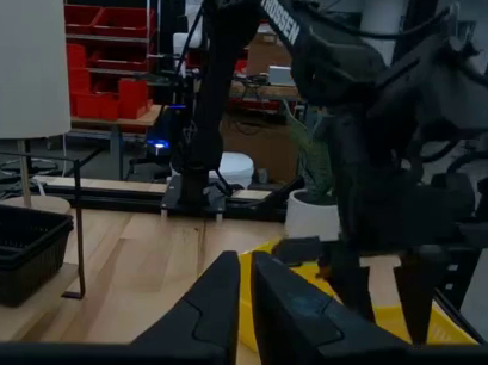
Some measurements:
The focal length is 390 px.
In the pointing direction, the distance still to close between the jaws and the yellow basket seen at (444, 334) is 239 mm.
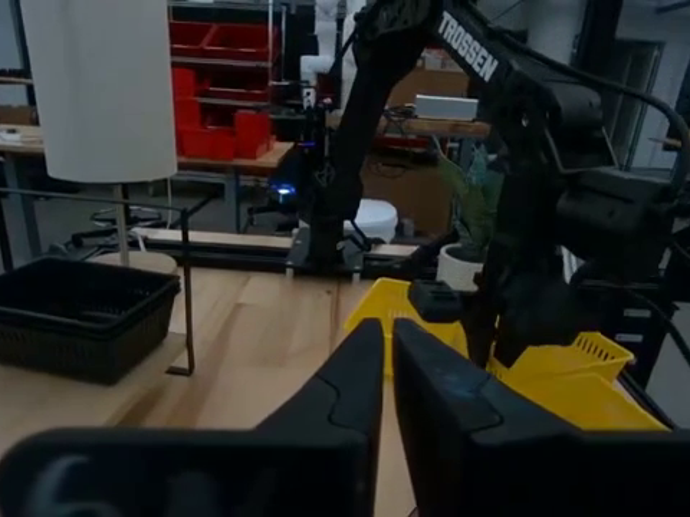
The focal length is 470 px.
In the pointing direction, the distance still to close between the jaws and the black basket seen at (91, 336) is 224 mm.
